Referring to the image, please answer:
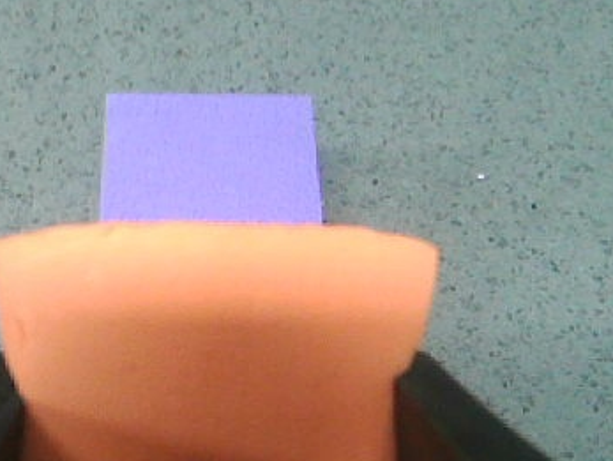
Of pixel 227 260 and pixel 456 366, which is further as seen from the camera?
pixel 456 366

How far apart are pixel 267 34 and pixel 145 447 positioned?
0.856 feet

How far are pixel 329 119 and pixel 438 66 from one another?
5.1cm

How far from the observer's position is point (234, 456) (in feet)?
0.346

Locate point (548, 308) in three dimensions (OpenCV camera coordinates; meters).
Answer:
(0.079, 0.025, 0.299)

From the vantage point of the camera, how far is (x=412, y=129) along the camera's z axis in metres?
0.328

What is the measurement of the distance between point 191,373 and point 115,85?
0.772 feet

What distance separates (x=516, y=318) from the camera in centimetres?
29.6

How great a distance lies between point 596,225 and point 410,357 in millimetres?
223

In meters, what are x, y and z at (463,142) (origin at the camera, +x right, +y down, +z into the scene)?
(0.057, -0.033, 0.328)

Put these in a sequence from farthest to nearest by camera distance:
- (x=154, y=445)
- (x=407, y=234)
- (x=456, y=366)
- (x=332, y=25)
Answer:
(x=332, y=25) > (x=407, y=234) > (x=456, y=366) > (x=154, y=445)

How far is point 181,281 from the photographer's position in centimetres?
10.9

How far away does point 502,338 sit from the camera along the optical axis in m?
0.292

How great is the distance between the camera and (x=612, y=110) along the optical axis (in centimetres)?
34.3

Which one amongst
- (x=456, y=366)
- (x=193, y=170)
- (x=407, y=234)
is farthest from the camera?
(x=407, y=234)

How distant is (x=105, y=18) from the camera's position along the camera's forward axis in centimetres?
33.9

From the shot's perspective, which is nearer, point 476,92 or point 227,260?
point 227,260

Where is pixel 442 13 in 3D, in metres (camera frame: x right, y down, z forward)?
(0.054, -0.088, 0.359)

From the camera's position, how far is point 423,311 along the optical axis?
11.8 cm

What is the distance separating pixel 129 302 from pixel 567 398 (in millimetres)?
209

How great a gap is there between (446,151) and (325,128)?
0.145ft

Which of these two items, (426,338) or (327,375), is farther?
(426,338)

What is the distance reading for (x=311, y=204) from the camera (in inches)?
9.33
